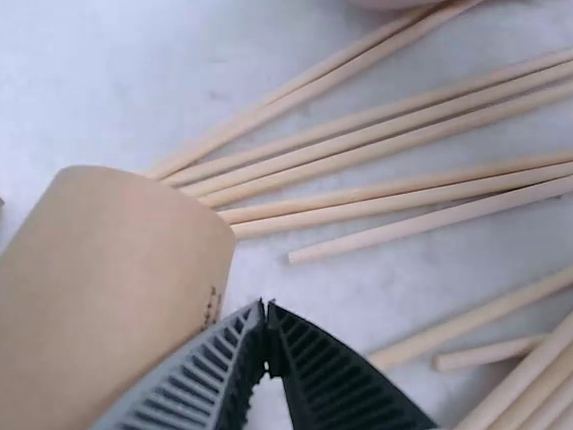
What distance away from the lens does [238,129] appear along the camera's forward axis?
0.19 m

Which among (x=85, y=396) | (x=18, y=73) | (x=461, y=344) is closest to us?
(x=85, y=396)

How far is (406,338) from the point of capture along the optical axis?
0.15m

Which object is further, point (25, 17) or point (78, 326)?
point (25, 17)

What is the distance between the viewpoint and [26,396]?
0.321 ft

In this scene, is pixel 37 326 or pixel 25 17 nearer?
pixel 37 326

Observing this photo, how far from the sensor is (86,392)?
0.10 metres

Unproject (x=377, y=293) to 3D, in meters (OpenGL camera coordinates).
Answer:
(0.032, -0.028, -0.161)

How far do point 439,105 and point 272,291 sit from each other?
99 millimetres

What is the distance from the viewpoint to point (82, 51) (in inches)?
8.51

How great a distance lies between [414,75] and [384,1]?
0.117 ft

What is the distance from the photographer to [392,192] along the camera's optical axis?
17.1cm

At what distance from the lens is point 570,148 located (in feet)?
0.56

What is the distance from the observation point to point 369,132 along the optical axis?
181 mm

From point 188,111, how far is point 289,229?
70 mm

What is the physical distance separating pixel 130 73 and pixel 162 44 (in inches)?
0.80

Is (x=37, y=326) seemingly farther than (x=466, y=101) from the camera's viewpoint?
No

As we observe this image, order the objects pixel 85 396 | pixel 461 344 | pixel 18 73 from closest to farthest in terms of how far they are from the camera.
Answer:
1. pixel 85 396
2. pixel 461 344
3. pixel 18 73

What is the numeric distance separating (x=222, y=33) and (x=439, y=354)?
0.533 feet

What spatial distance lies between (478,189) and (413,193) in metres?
0.02

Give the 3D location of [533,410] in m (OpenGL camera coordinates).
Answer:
(0.074, -0.058, -0.135)

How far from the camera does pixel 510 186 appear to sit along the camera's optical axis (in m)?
0.17

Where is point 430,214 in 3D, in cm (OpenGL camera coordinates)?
(5.3, 0.0, -16.7)
